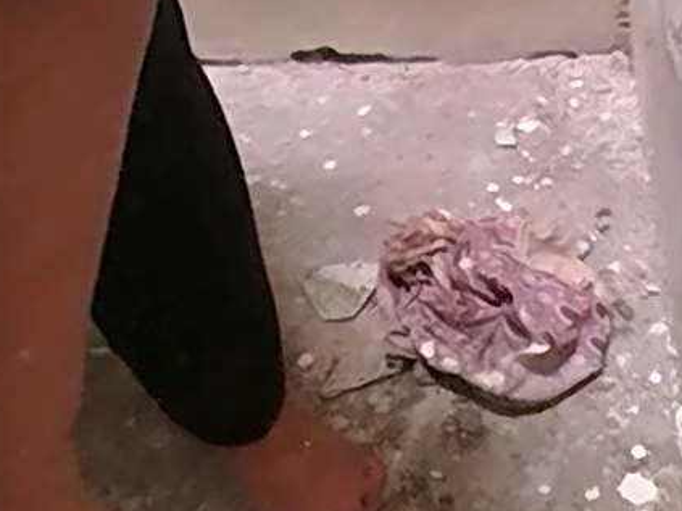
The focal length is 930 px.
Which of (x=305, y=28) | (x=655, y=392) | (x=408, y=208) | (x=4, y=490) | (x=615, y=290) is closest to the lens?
(x=4, y=490)

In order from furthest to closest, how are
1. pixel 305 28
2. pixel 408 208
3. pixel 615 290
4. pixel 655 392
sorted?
pixel 305 28 > pixel 408 208 > pixel 615 290 > pixel 655 392

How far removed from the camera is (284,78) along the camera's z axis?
1.006m

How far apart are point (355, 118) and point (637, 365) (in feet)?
1.278

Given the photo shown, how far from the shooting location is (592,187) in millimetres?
839

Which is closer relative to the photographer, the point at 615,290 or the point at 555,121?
the point at 615,290

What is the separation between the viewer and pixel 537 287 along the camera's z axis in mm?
732

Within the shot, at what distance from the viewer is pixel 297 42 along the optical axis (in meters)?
1.008

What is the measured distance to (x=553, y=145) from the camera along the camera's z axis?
2.900 feet

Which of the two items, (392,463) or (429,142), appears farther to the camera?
(429,142)

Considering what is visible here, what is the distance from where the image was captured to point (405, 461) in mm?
717

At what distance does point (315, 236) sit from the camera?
0.880m

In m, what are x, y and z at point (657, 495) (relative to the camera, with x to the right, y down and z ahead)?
(0.235, 0.178, 0.650)

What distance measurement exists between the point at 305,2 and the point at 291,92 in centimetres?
9.0

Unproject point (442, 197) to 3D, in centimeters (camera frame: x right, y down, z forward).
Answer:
(9.7, -5.3, 86.7)

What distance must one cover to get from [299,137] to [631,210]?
0.340 meters

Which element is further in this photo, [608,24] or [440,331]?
[608,24]

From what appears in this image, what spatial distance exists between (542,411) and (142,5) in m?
0.464

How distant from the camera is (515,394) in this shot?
717mm

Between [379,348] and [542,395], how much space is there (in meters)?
0.141

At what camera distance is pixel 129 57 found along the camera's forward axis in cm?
38.8

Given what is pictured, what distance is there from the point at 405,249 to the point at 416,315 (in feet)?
0.183

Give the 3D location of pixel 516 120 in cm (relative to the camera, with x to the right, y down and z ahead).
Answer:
(17.4, -13.2, 90.9)
